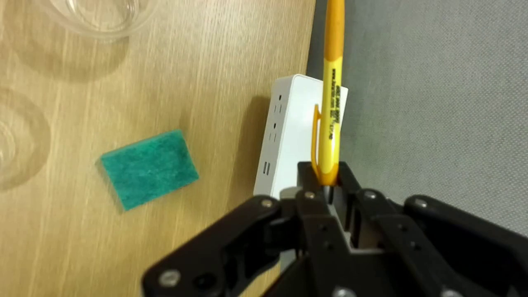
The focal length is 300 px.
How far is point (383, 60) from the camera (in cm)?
40.6
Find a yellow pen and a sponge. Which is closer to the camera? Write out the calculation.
Yellow pen: at (327, 168), depth ≈ 14.9 cm
Sponge: at (149, 167), depth ≈ 31.2 cm
Compare the depths: 14.9 < 31.2
Answer: yellow pen
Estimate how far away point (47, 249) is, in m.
0.301
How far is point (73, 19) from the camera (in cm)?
28.8
